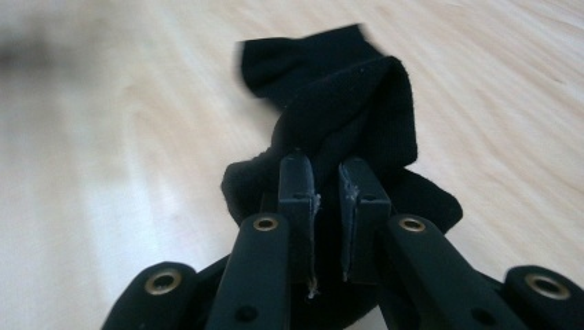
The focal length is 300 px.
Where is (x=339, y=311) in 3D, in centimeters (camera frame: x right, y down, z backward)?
(1.4, 4.4, -9.0)

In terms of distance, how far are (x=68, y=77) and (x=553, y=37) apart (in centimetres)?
39.2

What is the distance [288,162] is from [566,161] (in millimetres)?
198

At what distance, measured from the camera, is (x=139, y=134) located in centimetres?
20.5

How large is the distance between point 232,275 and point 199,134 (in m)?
0.16

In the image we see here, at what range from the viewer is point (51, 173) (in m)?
0.19

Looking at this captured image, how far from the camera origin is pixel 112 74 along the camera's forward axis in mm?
234

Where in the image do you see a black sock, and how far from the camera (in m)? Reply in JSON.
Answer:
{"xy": [345, 103], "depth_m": 0.102}

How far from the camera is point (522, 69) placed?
0.748ft

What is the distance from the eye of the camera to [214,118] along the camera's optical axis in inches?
8.27

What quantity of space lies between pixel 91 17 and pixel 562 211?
1.273 feet

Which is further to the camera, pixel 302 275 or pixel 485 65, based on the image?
pixel 485 65

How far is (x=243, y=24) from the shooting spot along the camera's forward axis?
0.26 meters

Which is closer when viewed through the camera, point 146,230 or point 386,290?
point 386,290

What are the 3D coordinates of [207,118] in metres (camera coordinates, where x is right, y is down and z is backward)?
(-0.059, -0.032, -0.210)

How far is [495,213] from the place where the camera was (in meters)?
0.17

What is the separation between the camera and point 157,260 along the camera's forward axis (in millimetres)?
163

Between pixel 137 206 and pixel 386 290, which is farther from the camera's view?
pixel 137 206
